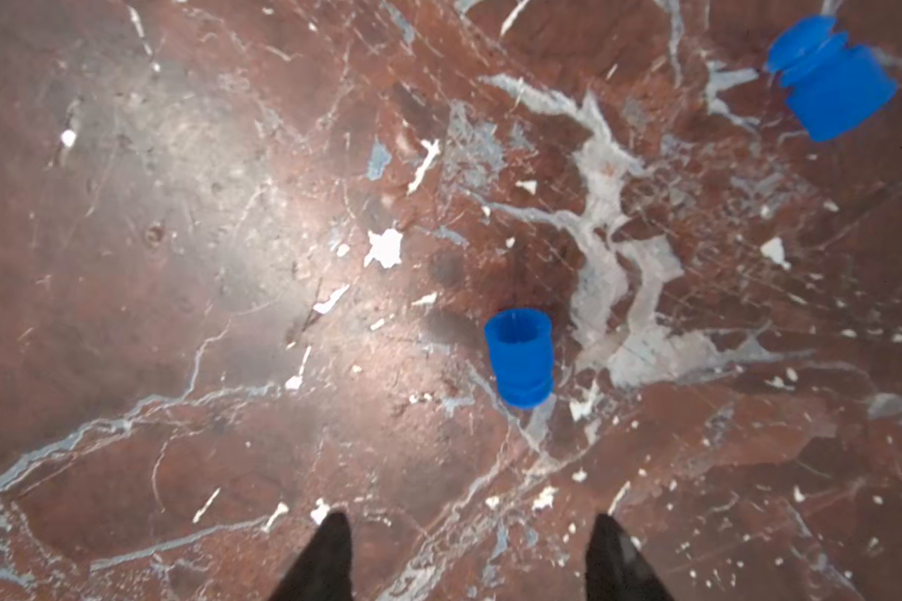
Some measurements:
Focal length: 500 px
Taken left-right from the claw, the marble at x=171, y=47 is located 7.0 centimetres left.
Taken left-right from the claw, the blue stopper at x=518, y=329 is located 1.2 centimetres right.
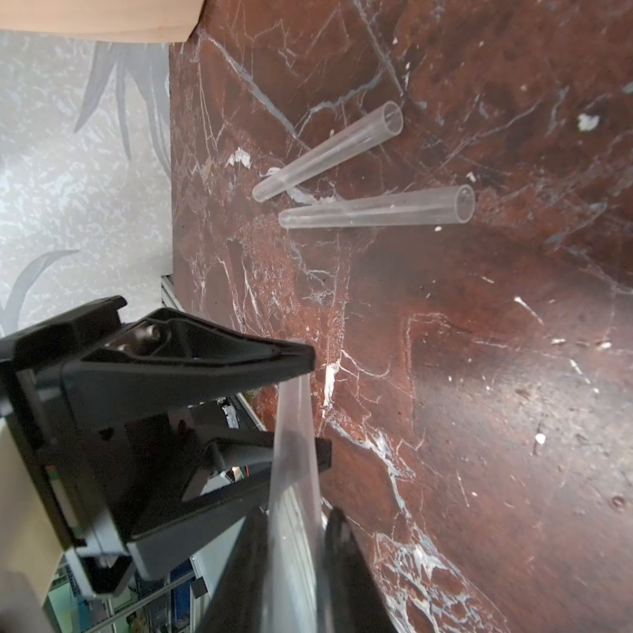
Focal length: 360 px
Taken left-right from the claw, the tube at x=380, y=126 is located 4.3 centimetres right.
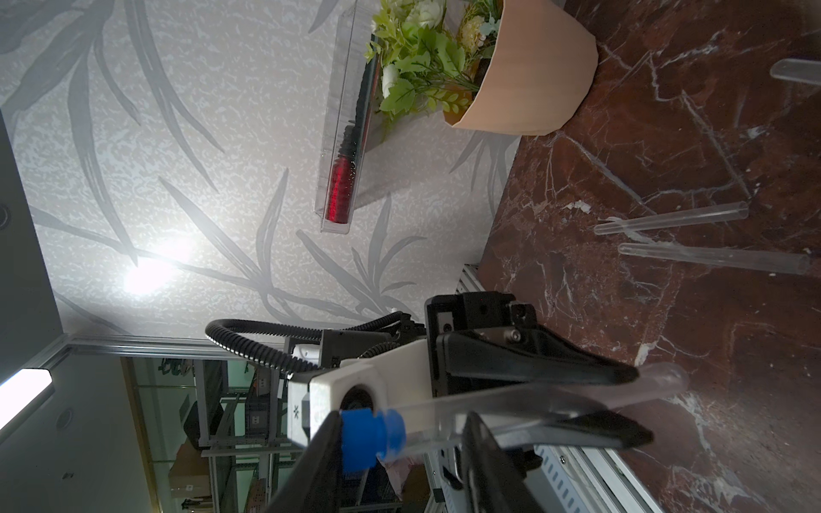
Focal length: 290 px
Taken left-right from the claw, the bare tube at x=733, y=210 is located 30.7 centimetres right.
